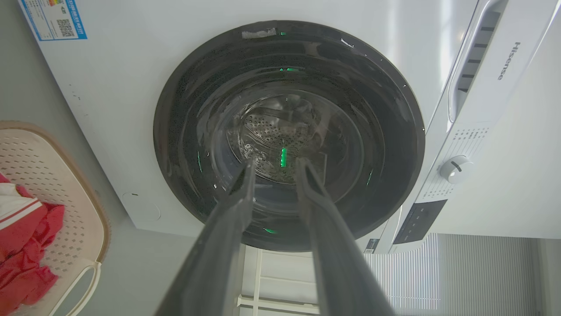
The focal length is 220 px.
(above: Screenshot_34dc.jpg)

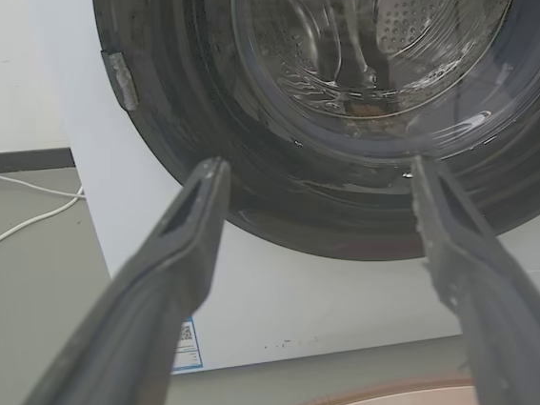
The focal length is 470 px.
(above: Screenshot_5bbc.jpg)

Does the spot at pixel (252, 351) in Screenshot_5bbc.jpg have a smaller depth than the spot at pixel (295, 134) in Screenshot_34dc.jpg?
nope
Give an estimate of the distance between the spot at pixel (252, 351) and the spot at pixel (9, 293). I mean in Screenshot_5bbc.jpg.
18.8 in
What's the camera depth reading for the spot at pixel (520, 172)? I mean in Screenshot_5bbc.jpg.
18.0 in
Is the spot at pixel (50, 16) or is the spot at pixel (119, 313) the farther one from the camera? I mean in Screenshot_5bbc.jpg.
the spot at pixel (50, 16)
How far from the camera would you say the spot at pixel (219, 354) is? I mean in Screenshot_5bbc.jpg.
25.5 in
